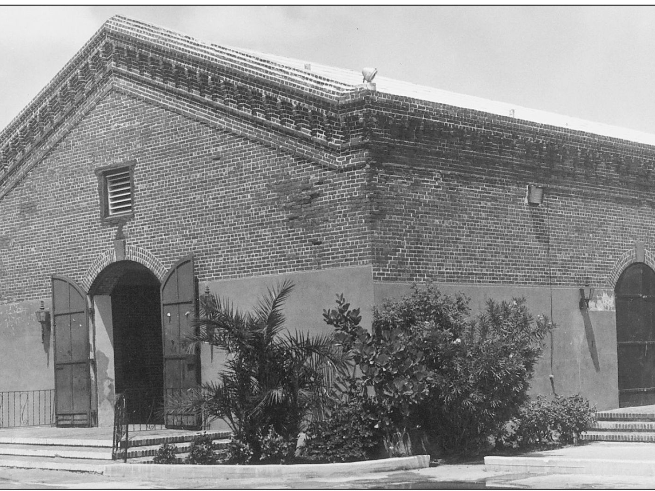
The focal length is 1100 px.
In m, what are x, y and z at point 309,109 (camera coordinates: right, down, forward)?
(-0.31, -2.30, 18.67)

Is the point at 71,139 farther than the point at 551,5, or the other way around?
the point at 71,139

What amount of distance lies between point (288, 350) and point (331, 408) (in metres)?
1.25

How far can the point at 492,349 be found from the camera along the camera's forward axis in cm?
1669

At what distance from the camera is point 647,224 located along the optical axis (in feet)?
77.2

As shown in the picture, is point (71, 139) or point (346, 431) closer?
point (346, 431)

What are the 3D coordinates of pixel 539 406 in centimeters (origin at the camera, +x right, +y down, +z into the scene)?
(347, 264, 1801)

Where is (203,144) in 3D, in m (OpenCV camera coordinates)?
(-2.31, -1.87, 20.40)

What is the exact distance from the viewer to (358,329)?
16958mm

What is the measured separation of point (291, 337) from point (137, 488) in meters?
3.37

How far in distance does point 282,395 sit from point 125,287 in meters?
8.20

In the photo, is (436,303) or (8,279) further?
(8,279)

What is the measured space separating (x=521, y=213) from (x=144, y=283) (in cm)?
820

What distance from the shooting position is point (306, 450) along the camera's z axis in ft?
54.3

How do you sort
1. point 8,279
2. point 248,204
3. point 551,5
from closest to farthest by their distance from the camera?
1. point 551,5
2. point 248,204
3. point 8,279

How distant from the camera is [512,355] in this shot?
1691 cm

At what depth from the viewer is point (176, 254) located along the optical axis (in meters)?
20.7

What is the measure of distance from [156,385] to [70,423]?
205cm

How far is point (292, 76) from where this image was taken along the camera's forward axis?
19.1 m

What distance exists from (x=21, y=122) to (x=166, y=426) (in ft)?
25.2

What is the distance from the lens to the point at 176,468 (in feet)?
51.2

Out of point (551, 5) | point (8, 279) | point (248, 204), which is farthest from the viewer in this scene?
point (8, 279)

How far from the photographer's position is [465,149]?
1960cm
